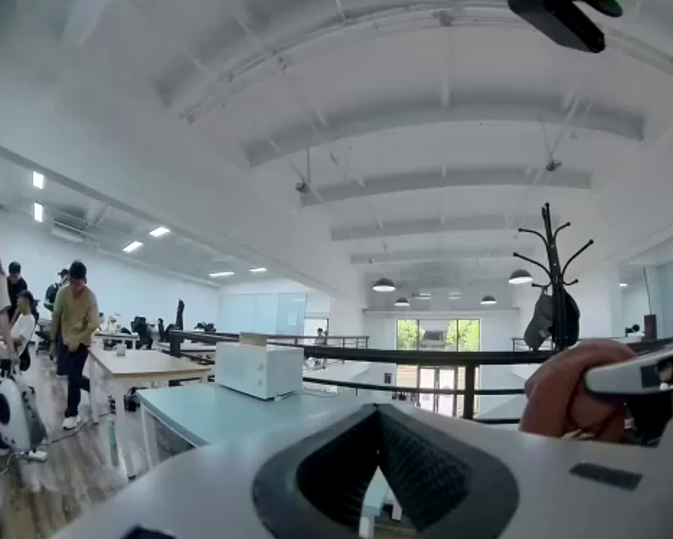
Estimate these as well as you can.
(1) More than 1.3 m between the camera and the pale table at pixel <198, 420>? Return JSON.
Solution: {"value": false}
(2) Find the distance between the spot at <441, 278> and the camera. Use m. Return JSON.
Solution: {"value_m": 5.65}
(3) Looking at this photo, is the black coat stand at pixel <549, 242> or the black railing at pixel <392, 356> farther from where the picture was taken? Return JSON.
Solution: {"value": "black railing"}
(4) If I'm looking through this camera, how far away is the spot at <366, 293>? Use m. Return JSON.
Solution: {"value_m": 6.27}
(5) Is it the white box at pixel <257, 369> or the spot at <320, 176> that's farther from the camera? Return JSON.
Solution: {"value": "spot at <320, 176>"}
(6) The spot at <424, 123> — depth? Use m. Return JSON.
Solution: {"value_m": 2.36}
(7) So how far away from us is the spot at <438, 156> in this picture? Use m. Return JSON.
Solution: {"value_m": 3.11}
(8) What's the distance between the black coat stand at pixel <549, 242> and the pale table at pixel <198, 420>? Use m. Return JSON.
Solution: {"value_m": 1.72}
